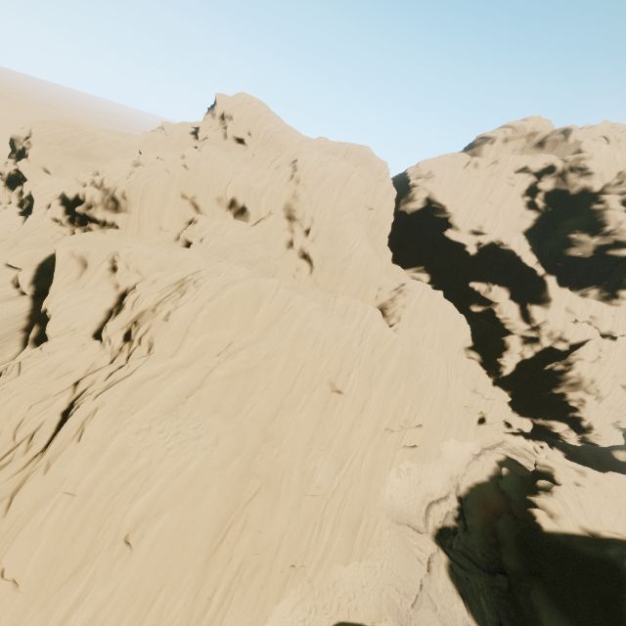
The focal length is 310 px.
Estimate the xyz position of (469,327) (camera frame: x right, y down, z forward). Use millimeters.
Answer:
(22009, 2001, 44156)

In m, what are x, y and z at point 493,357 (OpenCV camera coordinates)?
(24.85, 6.13, 43.09)

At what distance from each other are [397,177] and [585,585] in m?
53.7

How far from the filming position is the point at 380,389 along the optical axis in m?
26.9

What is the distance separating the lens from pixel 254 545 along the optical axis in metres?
16.5

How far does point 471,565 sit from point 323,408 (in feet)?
59.8

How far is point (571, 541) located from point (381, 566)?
15.0 m

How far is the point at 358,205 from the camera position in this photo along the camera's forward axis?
42719 mm

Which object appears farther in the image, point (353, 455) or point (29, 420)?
point (353, 455)

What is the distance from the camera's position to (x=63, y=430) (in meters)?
13.5

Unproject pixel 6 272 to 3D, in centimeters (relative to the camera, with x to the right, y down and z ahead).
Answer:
(-3233, -428, 3300)

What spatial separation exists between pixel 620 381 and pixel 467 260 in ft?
81.2

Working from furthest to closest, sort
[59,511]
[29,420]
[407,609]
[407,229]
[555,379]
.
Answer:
[407,229]
[555,379]
[407,609]
[29,420]
[59,511]

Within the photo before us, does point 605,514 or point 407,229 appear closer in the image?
point 605,514

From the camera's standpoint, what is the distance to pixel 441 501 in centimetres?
3092

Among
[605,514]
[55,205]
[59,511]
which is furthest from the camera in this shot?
[55,205]

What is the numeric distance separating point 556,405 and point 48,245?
6631 centimetres

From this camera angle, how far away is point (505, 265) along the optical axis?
44188 millimetres

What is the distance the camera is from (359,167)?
45.2 metres

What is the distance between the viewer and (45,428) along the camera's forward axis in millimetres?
14109

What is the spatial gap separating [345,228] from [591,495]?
3555 centimetres

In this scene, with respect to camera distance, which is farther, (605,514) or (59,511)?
(605,514)

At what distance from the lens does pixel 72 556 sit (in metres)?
11.7
